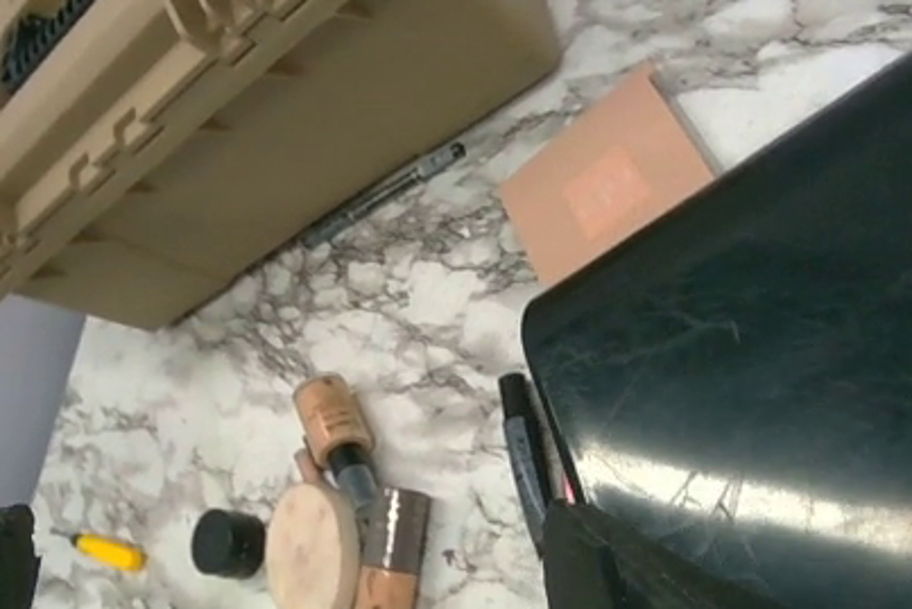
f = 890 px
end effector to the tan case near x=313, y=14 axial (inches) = 13.4
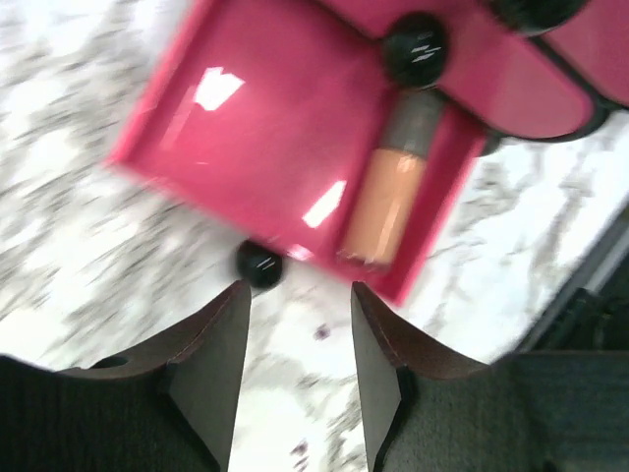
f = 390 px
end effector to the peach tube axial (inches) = 3.2
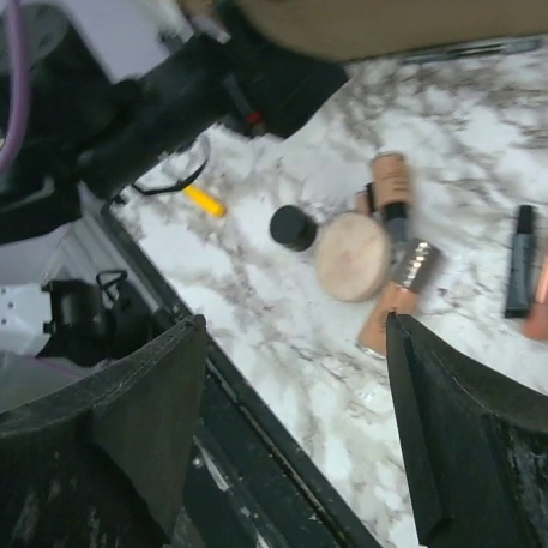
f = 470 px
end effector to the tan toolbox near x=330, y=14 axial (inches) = 16.2
